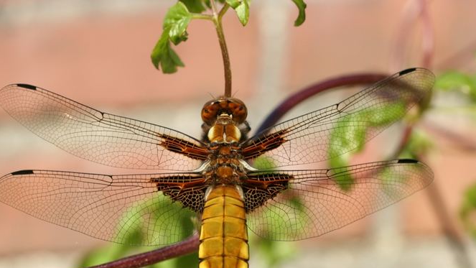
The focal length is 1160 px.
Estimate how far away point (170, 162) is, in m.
0.20
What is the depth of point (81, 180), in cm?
20.2
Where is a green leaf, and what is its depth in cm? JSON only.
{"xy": [357, 136], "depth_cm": 20.4}
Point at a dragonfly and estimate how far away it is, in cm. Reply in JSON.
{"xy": [214, 176], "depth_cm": 19.1}
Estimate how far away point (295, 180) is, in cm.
19.7
